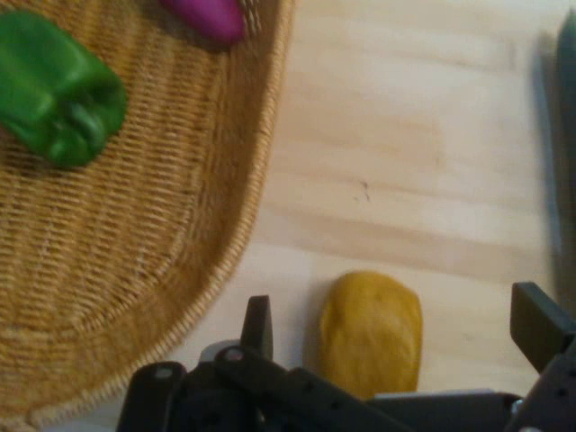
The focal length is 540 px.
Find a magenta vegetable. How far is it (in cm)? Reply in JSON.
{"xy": [210, 15], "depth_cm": 33.9}
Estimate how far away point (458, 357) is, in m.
0.32
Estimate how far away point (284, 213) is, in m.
0.34
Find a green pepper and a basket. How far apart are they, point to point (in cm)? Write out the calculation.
Green pepper: at (59, 90), depth ≈ 28.8 cm
Basket: at (136, 271), depth ≈ 32.3 cm
Gap across the image ≈ 10.3 cm
Depth gap = 32.3 - 28.8 = 3.5 cm
Total distance = sqrt(gap across the image^2 + depth gap^2) = sqrt(10.3^2 + 3.5^2) = 10.9 cm
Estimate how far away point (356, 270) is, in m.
0.33
